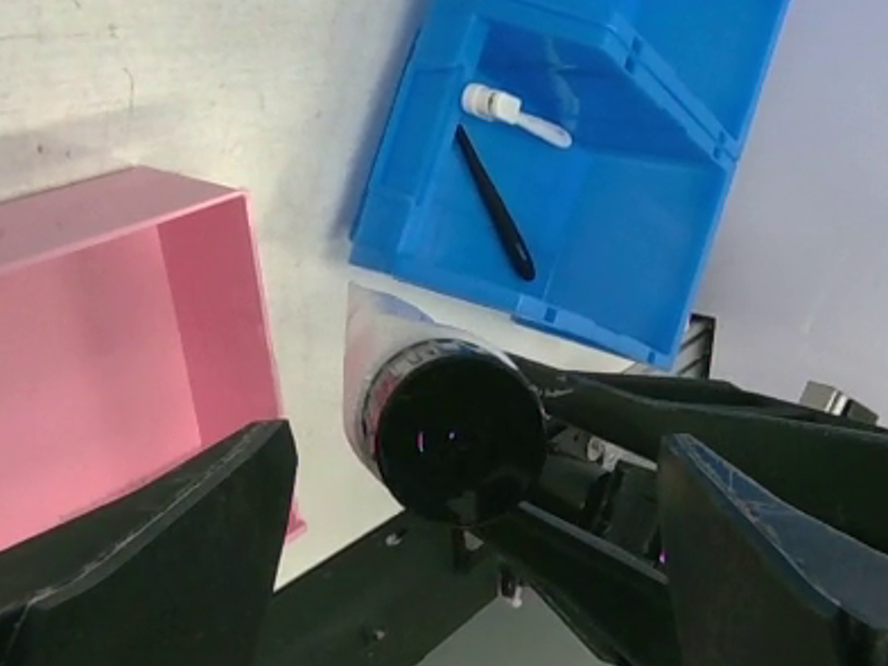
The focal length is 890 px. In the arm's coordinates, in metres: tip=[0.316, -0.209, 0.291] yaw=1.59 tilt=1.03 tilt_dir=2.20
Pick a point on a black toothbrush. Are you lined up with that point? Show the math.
Black toothbrush: at (502, 222)
Going straight down, the gripper lands at: (471, 446)
Offset right in the image ≈ 0.353 m
Offset up in the image ≈ -0.068 m (measured parallel to the ground, though from here the point appears above the landing spot)
Image right, in the arm's axes = (cos(yaw), sin(yaw)) = (cos(1.59), sin(1.59)) = (-0.019, 1.000)
Image up, in the arm's axes = (-sin(yaw), cos(yaw)) = (-1.000, -0.019)
Move = offset right * image right + offset up * image up = 0.353 * (-0.019, 1.000) + (-0.068) * (-1.000, -0.019) = (0.061, 0.354) m
Target = tip + move = (0.316, -0.209) + (0.061, 0.354) = (0.377, 0.145) m
Distance to move = sqrt(0.061^2 + 0.354^2) = 0.359 m
Lined up (within 0.02 m)? 0.359 >= 0.02, so no
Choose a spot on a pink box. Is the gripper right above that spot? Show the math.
Pink box: at (1, 366)
Going straight down, the gripper lands at: (471, 446)
Offset right in the image ≈ 0.036 m (measured parallel to the ground, though from here the point appears left of the landing spot)
Offset up in the image ≈ -0.069 m (measured parallel to the ground, though from here the point appears above the landing spot)
Image right, in the arm's axes = (cos(yaw), sin(yaw)) = (cos(1.59), sin(1.59)) = (-0.019, 1.000)
Image up, in the arm's axes = (-sin(yaw), cos(yaw)) = (-1.000, -0.019)
Move = offset right * image right + offset up * image up = 0.036 * (-0.019, 1.000) + (-0.069) * (-1.000, -0.019) = (0.068, 0.037) m
Target = tip + move = (0.316, -0.209) + (0.068, 0.037) = (0.384, -0.172) m
Distance to move = sqrt(0.068^2 + 0.037^2) = 0.077 m
Lined up (within 0.02 m)? 0.077 >= 0.02, so no
